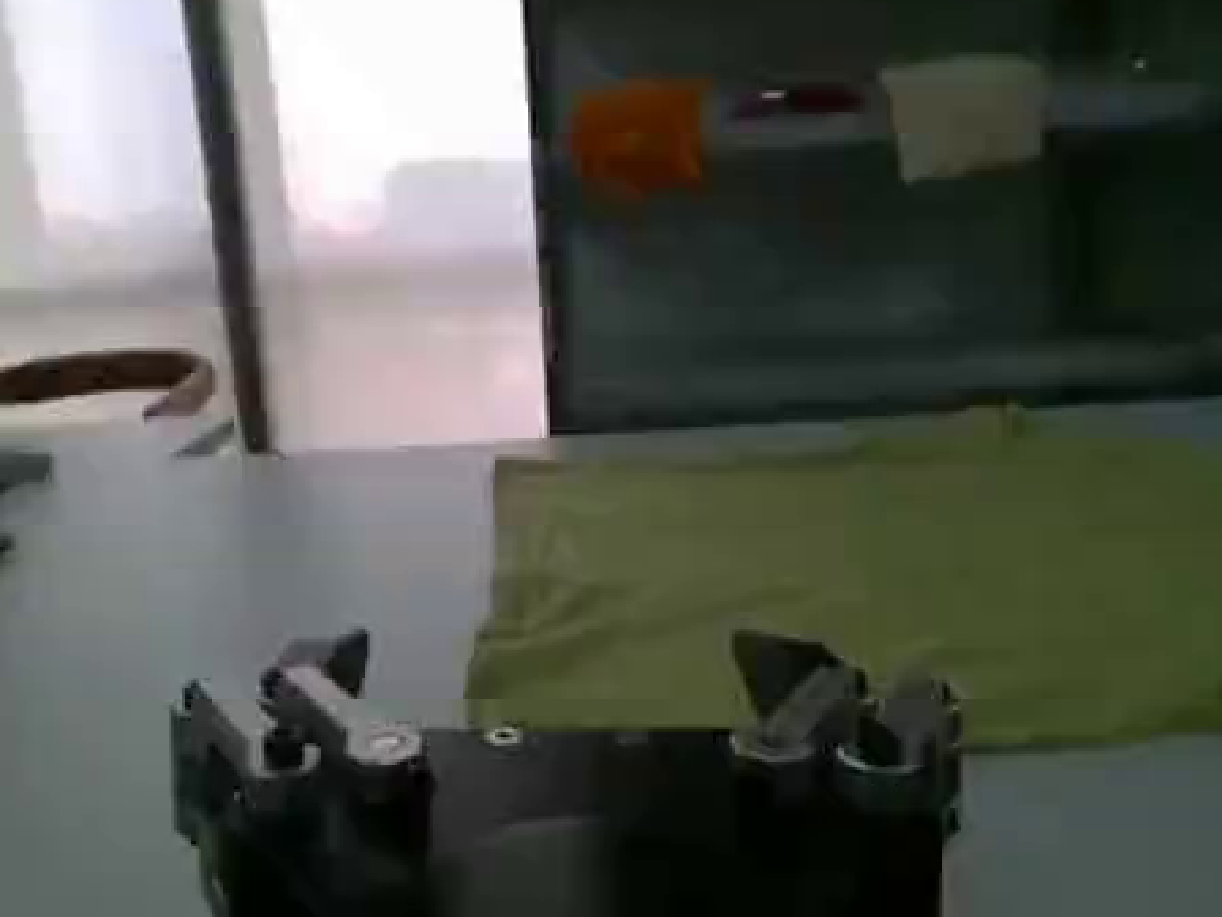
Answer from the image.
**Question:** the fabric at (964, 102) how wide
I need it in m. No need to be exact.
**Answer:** Around 0.2 metres

